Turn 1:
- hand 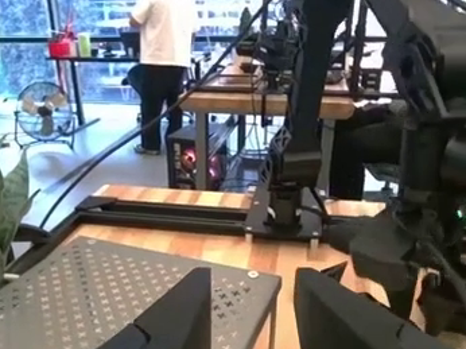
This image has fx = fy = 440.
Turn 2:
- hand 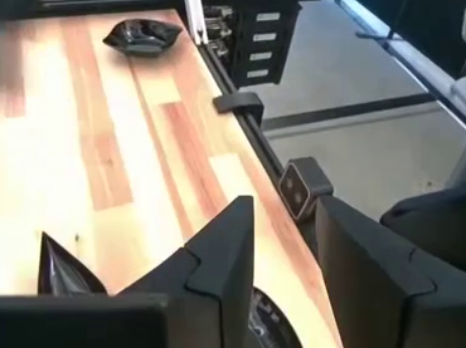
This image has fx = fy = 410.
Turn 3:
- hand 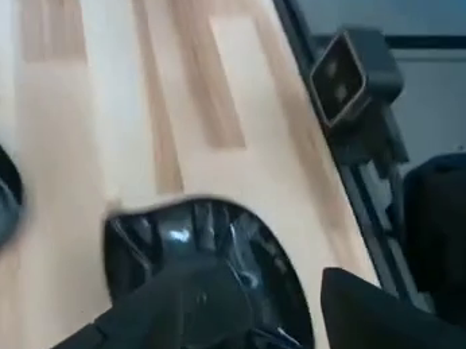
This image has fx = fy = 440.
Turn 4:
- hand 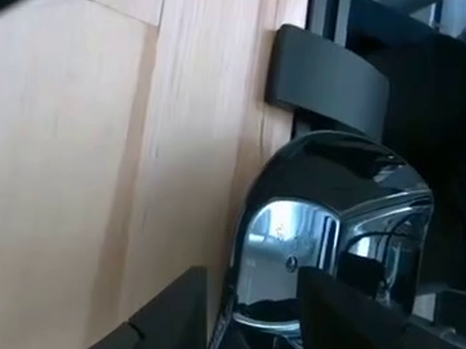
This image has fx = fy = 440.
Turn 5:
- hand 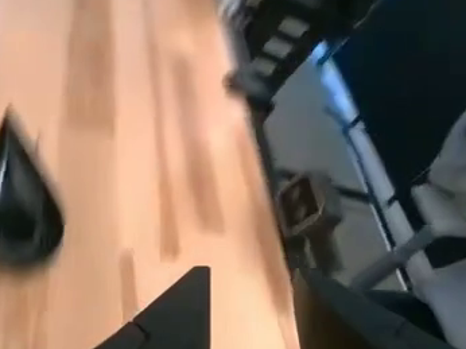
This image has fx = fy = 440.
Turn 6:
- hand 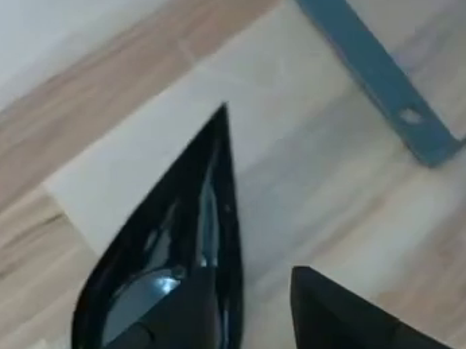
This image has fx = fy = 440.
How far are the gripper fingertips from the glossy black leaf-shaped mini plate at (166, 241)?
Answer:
approx. 3.3 cm
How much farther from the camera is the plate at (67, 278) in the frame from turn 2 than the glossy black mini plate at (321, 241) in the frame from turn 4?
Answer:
19.6 cm
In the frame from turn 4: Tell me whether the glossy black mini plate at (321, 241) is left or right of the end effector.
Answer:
right
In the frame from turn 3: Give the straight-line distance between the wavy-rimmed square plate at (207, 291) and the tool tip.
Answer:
approx. 9.3 cm
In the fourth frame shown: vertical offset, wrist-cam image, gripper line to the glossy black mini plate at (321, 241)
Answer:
up by 0.7 cm
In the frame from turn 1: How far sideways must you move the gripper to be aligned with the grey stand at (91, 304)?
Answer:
left by 11.0 cm
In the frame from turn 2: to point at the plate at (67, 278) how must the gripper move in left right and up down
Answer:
left by 15.4 cm; down by 15.0 cm
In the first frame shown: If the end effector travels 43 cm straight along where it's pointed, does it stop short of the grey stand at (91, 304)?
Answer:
no
